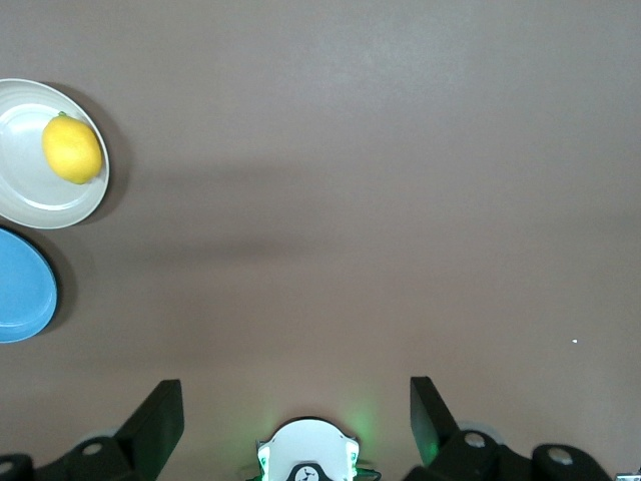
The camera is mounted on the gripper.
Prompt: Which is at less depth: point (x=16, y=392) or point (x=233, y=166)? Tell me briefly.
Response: Point (x=233, y=166), I think.

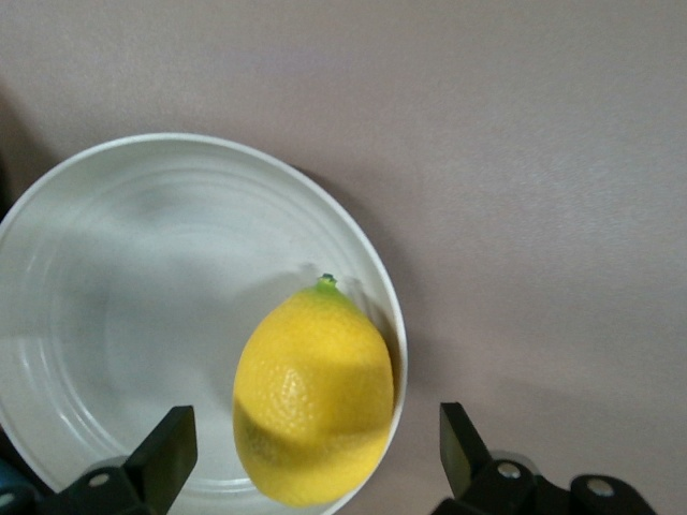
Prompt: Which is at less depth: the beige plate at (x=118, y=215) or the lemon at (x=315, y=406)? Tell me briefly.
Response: The lemon, I think.

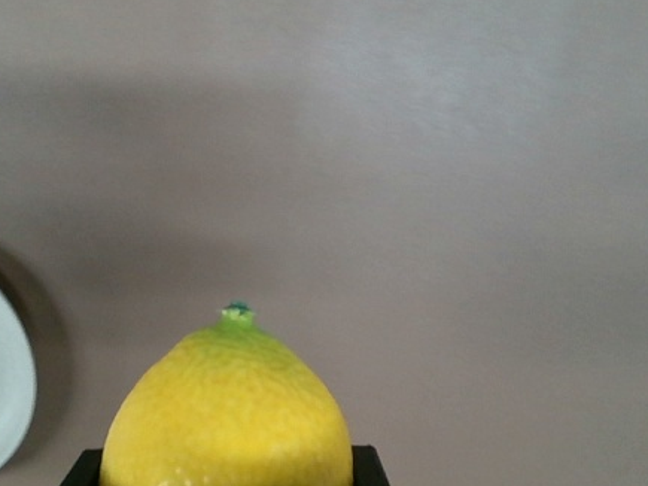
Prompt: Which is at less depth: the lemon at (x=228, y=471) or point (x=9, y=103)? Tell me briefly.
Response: The lemon at (x=228, y=471), I think.

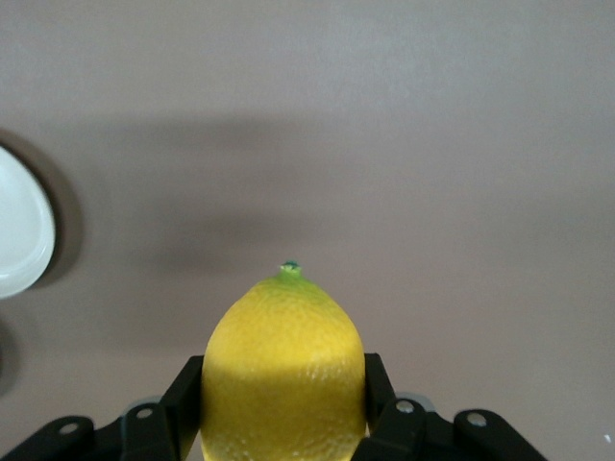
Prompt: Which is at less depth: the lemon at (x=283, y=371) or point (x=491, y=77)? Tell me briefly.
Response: The lemon at (x=283, y=371), I think.

